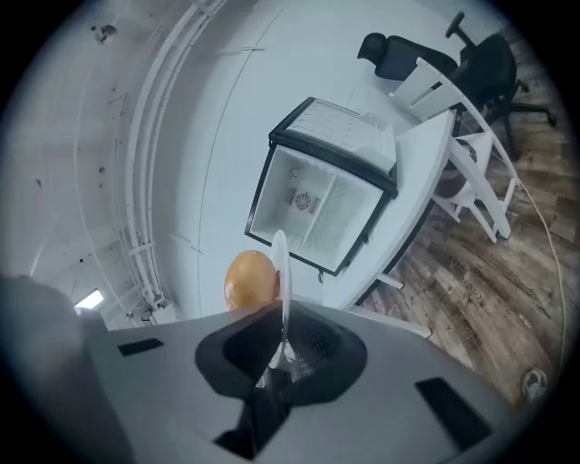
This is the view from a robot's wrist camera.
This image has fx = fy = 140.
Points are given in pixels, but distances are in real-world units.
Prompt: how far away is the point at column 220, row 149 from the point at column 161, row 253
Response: 222 cm

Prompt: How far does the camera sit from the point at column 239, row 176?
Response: 117 cm

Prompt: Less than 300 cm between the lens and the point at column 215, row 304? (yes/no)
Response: Yes

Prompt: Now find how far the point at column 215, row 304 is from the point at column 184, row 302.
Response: 110 cm

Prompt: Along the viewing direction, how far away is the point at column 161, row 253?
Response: 198 cm

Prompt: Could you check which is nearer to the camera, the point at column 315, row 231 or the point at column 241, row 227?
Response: The point at column 315, row 231

